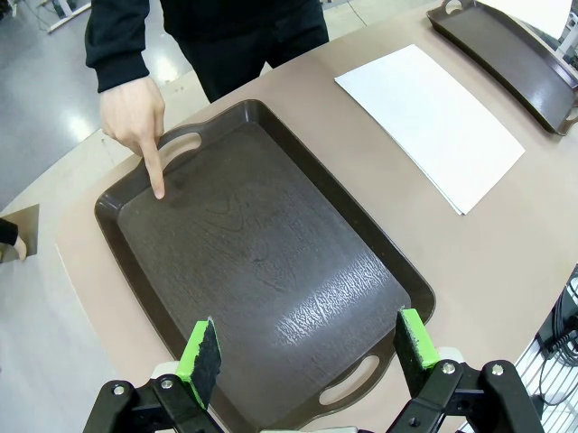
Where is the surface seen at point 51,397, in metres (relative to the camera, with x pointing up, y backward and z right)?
(-0.842, -1.081, -1.116)

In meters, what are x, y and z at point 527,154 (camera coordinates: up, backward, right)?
(0.116, -0.464, 0.430)

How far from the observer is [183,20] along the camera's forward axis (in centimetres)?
54.8

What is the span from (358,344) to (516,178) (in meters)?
0.377

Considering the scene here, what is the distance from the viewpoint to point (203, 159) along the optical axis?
0.447 metres

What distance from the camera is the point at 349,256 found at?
398 millimetres

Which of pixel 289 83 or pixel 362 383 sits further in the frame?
pixel 289 83

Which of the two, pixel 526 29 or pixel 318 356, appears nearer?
pixel 318 356

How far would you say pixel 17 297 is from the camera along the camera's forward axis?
4.033ft

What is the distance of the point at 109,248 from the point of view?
0.408 m

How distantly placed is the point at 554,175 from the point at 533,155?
5.8 centimetres

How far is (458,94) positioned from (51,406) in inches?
75.03

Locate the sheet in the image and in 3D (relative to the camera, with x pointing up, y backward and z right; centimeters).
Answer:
(430, 121), at (16.0, -47.9, 23.2)

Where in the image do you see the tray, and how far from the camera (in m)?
(271, 262), 0.395 m

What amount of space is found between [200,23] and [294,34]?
9.39 inches

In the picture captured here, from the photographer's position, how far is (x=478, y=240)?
1.345ft

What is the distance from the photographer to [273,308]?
37.5 cm

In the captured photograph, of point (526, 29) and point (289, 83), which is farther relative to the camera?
point (526, 29)

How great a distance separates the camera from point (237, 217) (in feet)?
1.366
